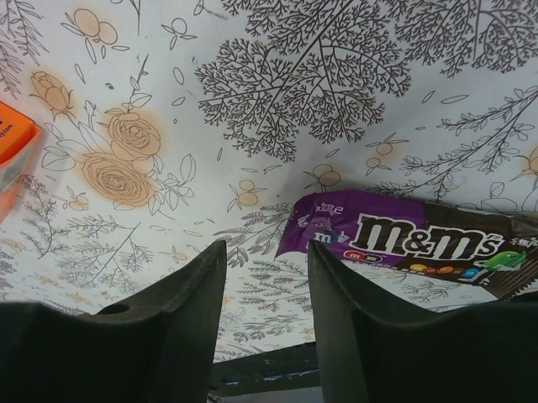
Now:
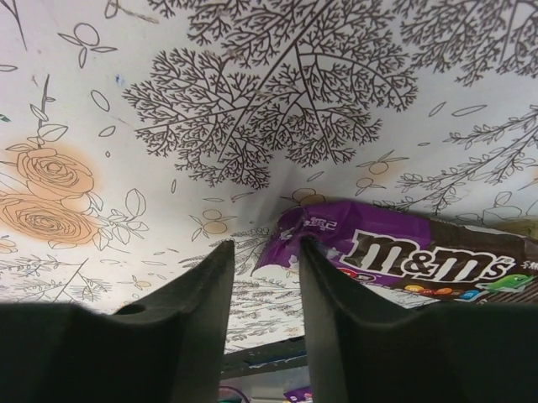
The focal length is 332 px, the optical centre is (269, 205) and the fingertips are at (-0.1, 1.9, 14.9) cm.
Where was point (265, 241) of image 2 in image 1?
[287, 219]
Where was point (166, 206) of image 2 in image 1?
[211, 174]
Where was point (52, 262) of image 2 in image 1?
[111, 224]
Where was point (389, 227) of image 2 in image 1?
[388, 210]
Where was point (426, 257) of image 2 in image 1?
[423, 235]
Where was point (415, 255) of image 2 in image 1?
[413, 234]
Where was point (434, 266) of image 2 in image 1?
[431, 244]
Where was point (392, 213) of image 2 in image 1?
[390, 199]
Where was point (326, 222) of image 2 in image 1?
[334, 208]
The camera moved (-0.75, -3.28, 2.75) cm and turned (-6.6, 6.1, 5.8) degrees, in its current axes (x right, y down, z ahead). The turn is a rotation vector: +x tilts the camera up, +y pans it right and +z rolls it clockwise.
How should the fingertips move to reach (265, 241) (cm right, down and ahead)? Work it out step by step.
Same point in image 1: (287, 219)
Lens distortion: small
Without the rotation = (287, 219) rotated by (6.6, -6.1, -5.8) degrees = (251, 181)
Parallax in y = 181 - 241 = -60 px
Pixels from centre = 181 - 205 = -24 px
Depth = (focal length × move down - pixels from centre × move ahead) / parallax = (332 × (-3.28) - (-24) × 2.75) / (-60) = (-1088.96 - (-66)) / (-60) = -1022.96 / (-60) = 17.0 cm
Right of the camera = (x - centre x) × depth / focal length = (265 - 269) × 17.0 / 332 = -0.2 cm
Down from the camera = (y - centre y) × depth / focal length = (241 - 205) × 17.0 / 332 = 1.8 cm
From the fingertips = (right, down, depth) - fingertips = (-0.2, 1.8, 17.0) - (-0.1, 1.9, 14.9) = (-0.1, -0.1, 2.1) cm
Between the fingers? maybe
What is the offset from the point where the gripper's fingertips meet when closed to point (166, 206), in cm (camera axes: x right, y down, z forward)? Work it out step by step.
Same point in image 1: (211, 174)
Lens distortion: small
Without the rotation = (211, 174) rotated by (6.6, -6.1, -5.8) degrees = (167, 142)
Parallax in y = 142 - 206 = -64 px
Pixels from centre = 142 - 205 = -63 px
Depth = (focal length × move down - pixels from centre × move ahead) / parallax = (332 × (-3.28) - (-63) × 2.75) / (-64) = (-1088.96 - (-173.25)) / (-64) = -915.71 / (-64) = 14.3 cm
Right of the camera = (x - centre x) × depth / focal length = (166 - 269) × 14.3 / 332 = -4.4 cm
Down from the camera = (y - centre y) × depth / focal length = (206 - 205) × 14.3 / 332 = 0.0 cm
From the fingertips = (right, down, depth) - fingertips = (-4.4, 0.0, 14.3) - (-0.1, 1.9, 14.9) = (-4.3, -1.9, -0.6) cm
Between the fingers? maybe
